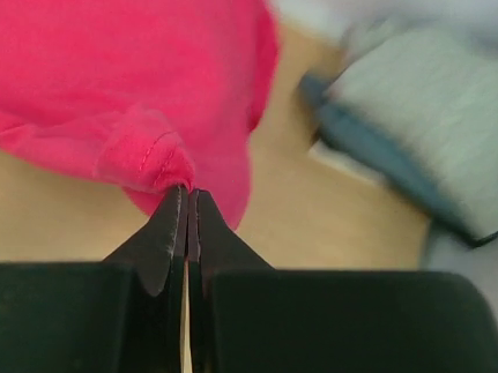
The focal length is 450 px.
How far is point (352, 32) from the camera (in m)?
0.546
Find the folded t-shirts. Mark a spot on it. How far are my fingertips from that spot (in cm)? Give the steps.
Where the fingertips would meet: pixel (188, 199), depth: about 14.9 cm
Folded t-shirts: pixel (438, 134), depth: about 43.4 cm
Ahead = object depth - fingertip depth = 43.4 - 14.9 = 28.5 cm
Right of the fingertips: about 23.6 cm
Down from the fingertips: about -2.8 cm
Distance = sqrt(ahead^2 + right^2 + down^2) = sqrt(28.5^2 + 23.6^2 + (-2.8)^2) = 37.1 cm
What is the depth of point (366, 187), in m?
0.561
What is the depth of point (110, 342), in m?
0.035
